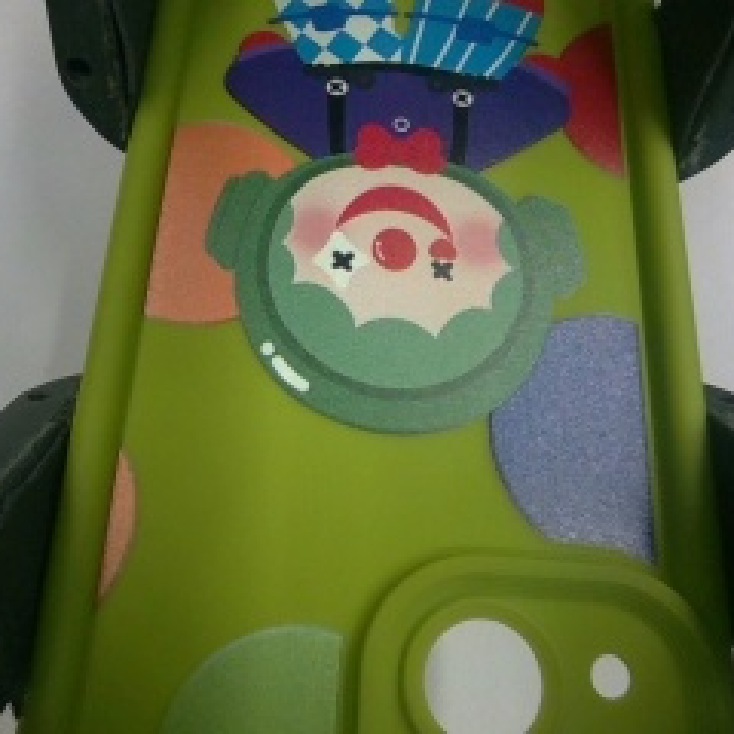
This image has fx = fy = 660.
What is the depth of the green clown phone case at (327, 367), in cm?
7.3
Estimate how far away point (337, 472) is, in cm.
6.9
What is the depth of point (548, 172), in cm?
8.2
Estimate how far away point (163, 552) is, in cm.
6.7
